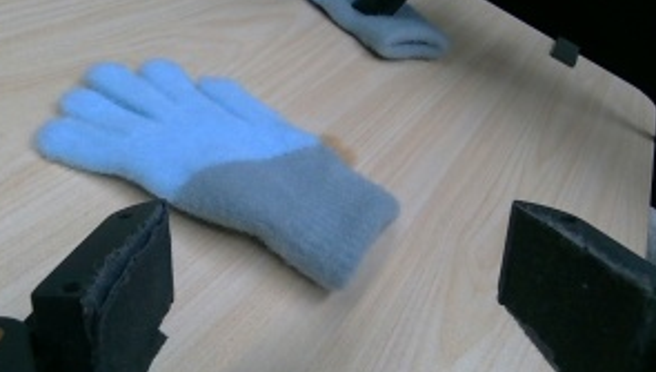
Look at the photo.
Q1. Can you tell how far point (539, 23) is from the camera, in inches?
A1. About 17.9 in

Q2. Which one is more distant from the lens: the plain glove seen at (214, 170) or point (603, 275)?
A2. The plain glove seen at (214, 170)

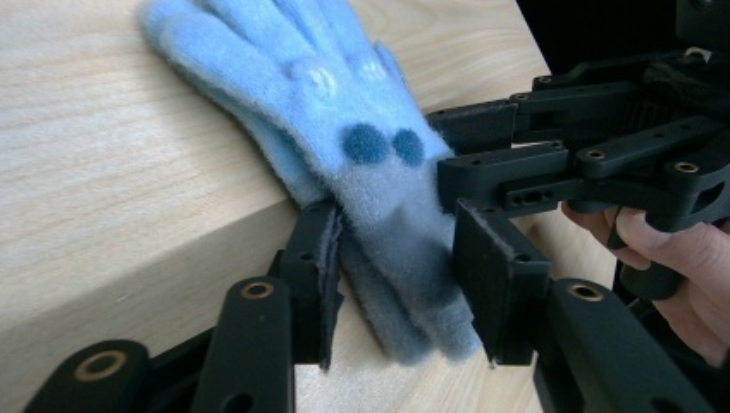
Q3. Can you tell how far the greyish cuff seen at (405, 258) is from the camera, in inches?
A3. About 4.1 in

Q4. Which one is more distant from the lens: point (190, 147) or point (565, 167)?
A4. Point (565, 167)

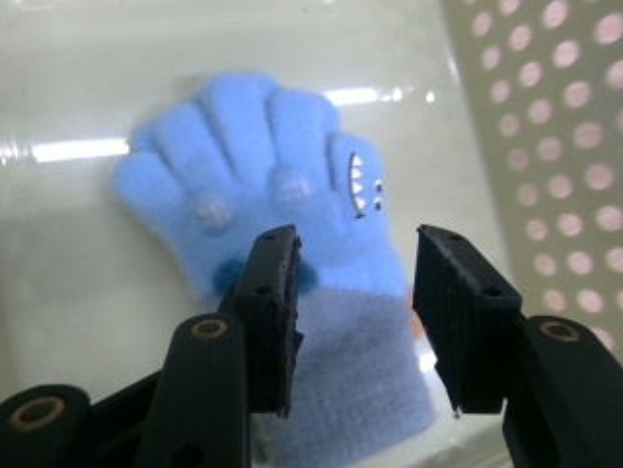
Q5. Can you tell how far the paler grey-blue ribbed cuff seen at (366, 377) is from the camera, in inches?
A5. About 5.2 in

Q6. Which one is more distant from the lens: point (217, 236) or point (472, 80)?
A6. Point (472, 80)

